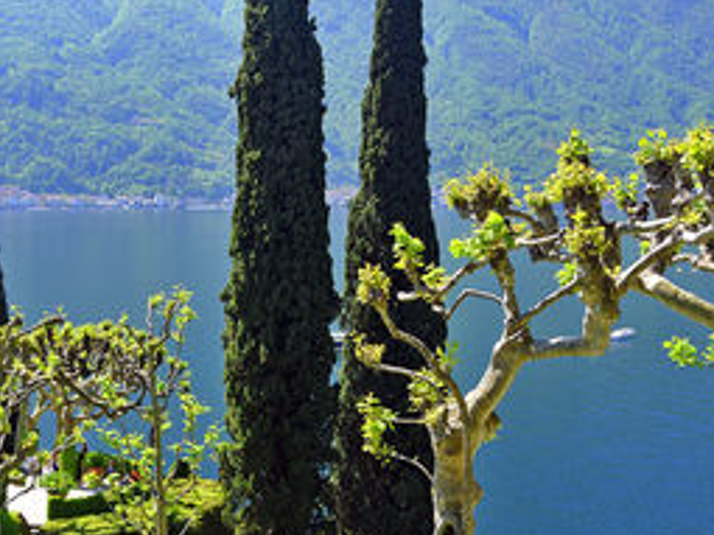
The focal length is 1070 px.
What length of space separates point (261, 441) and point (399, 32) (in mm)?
10660

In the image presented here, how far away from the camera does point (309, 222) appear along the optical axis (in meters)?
27.1

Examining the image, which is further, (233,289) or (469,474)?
(233,289)

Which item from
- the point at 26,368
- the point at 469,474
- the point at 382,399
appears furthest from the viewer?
the point at 382,399

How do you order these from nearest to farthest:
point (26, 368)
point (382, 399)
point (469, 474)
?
1. point (469, 474)
2. point (26, 368)
3. point (382, 399)

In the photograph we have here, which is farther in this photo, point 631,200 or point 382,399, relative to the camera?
point 382,399

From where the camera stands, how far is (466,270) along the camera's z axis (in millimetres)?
15136

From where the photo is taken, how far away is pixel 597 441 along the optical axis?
64863 mm

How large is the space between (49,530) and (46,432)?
44139 millimetres

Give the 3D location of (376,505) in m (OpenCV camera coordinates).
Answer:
(0.45, 5.63, 25.19)

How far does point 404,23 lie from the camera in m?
27.0

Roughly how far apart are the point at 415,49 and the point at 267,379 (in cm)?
896

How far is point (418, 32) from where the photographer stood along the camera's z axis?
87.6 feet

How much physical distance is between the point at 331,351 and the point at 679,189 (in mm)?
12835

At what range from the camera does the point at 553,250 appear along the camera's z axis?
630 inches

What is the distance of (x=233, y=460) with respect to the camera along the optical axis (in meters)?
26.7

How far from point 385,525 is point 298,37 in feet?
40.5

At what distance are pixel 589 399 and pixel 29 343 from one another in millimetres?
59186

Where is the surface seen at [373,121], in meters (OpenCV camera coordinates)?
(0.37, -3.50, 26.31)

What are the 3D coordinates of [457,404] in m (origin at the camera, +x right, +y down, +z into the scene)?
(1.37, 1.90, 14.85)

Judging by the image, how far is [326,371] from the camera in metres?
27.2

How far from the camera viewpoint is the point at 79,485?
3258 cm

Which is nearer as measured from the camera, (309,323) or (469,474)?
(469,474)
